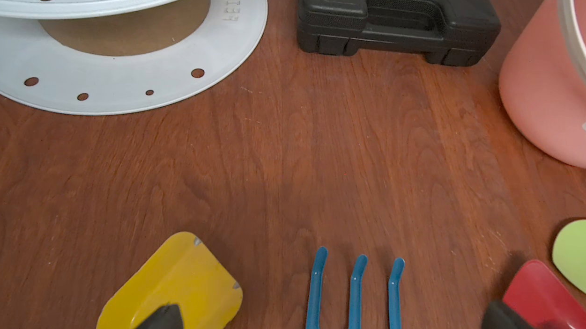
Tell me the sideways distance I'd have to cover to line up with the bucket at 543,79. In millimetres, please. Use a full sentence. The sideways correction needed to align the end effector with the bucket at 543,79 is 202 mm right.
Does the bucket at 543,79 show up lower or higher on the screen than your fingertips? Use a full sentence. The bucket at 543,79 is higher in the photo.
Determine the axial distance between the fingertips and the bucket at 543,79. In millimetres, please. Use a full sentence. The approach-axis offset between the TCP and the bucket at 543,79 is 231 mm.
